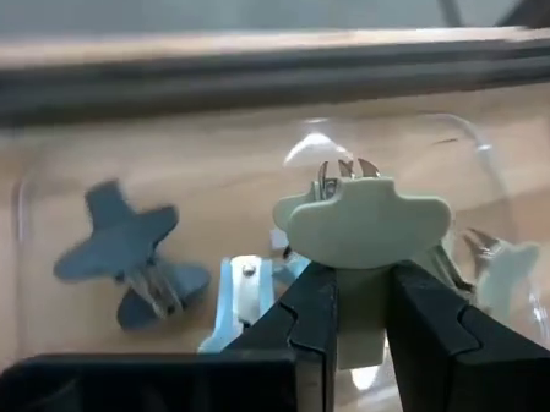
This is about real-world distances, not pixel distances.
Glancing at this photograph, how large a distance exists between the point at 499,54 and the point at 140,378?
244mm

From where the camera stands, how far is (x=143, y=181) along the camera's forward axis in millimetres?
183

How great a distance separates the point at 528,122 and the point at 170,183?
0.210m

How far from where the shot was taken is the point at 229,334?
13.8 cm

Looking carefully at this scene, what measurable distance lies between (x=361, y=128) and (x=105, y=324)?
0.489 ft

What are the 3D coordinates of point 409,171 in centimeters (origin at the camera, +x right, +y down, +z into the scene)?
(7.2, -1.8, 20.5)

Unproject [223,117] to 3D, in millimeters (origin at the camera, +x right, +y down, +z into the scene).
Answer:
(-24, -43, 196)

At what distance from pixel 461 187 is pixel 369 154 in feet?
0.181

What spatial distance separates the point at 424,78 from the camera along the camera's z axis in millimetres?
210

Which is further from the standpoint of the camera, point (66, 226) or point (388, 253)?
point (66, 226)

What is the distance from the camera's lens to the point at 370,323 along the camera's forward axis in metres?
0.095

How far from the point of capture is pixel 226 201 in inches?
7.31

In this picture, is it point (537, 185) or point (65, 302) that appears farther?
point (537, 185)

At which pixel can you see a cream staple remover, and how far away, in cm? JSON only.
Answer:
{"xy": [363, 220], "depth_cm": 8.8}

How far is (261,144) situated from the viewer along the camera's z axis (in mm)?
196

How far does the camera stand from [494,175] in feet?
0.698

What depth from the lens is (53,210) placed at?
174 millimetres

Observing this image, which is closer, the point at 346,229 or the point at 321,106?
the point at 346,229
